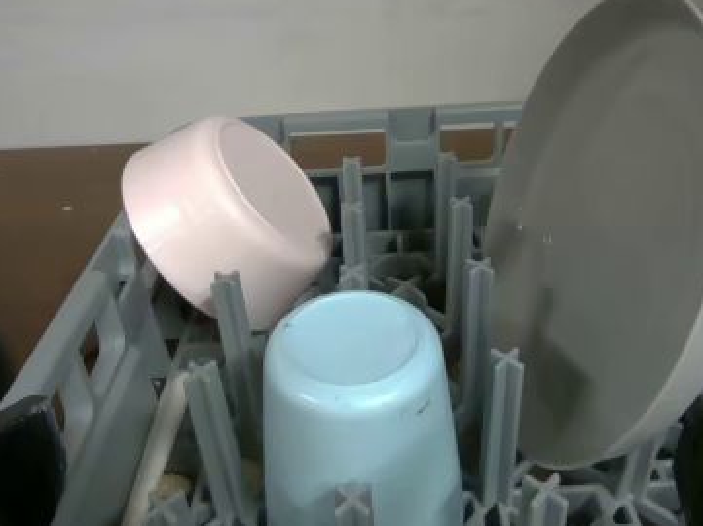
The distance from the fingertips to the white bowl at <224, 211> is 0.213 m.
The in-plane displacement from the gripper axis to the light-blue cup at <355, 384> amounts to 0.002 m to the left and 0.057 m down.
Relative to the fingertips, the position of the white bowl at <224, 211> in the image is higher.
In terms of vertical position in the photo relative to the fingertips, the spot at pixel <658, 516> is further down.
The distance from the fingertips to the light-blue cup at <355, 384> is 0.096 m.
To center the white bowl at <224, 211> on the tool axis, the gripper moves 0.065 m to the left and 0.055 m down.
